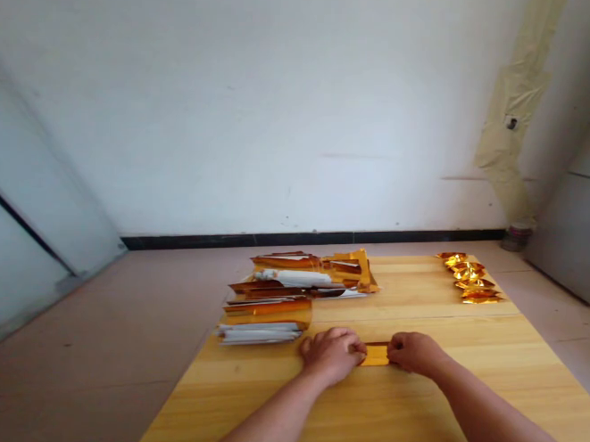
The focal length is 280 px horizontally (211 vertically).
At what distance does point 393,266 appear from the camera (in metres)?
0.689

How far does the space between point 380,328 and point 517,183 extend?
1.674 meters

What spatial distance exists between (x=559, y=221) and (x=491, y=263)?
48.8 centimetres

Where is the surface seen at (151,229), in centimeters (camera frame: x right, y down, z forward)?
(-75.3, 8.1, 194.9)

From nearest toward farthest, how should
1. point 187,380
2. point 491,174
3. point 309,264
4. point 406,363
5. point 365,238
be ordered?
point 406,363 → point 187,380 → point 309,264 → point 491,174 → point 365,238

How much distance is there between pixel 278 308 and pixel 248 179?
130.4 centimetres

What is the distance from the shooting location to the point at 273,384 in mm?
424

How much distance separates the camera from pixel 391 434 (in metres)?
0.285

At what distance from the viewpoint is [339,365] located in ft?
1.165

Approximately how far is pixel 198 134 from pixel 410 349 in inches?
64.01

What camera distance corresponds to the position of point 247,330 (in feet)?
1.532

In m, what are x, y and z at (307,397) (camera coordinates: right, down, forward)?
(0.008, 0.274, 0.311)

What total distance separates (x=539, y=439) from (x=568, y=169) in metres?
1.634

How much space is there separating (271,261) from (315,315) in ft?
0.730

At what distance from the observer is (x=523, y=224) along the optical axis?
148.5 centimetres

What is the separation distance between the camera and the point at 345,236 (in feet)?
6.213

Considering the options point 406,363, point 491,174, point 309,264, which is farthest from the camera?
point 491,174

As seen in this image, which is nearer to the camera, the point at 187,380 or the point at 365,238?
the point at 187,380

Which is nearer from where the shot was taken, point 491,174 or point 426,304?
point 426,304

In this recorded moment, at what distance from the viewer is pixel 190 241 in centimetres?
202.5

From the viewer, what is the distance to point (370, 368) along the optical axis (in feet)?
1.288

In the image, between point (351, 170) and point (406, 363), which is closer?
point (406, 363)

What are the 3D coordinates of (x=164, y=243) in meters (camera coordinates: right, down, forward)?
(-0.759, 0.201, 2.109)
